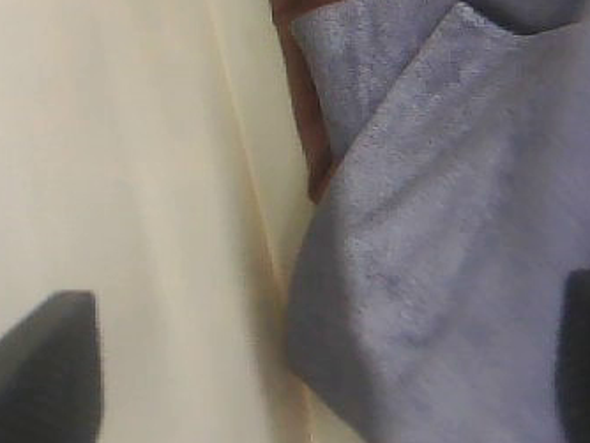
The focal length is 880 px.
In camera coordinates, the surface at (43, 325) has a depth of 0.107 metres.
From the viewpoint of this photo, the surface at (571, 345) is 0.115 metres away.
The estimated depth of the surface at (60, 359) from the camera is 0.106 metres.
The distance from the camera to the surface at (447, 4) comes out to 0.318 metres.
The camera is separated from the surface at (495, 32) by 0.307 metres.
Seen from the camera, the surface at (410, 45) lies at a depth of 0.323 metres.
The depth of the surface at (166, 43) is 0.339 metres.
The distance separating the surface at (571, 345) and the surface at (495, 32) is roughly 0.212 metres.
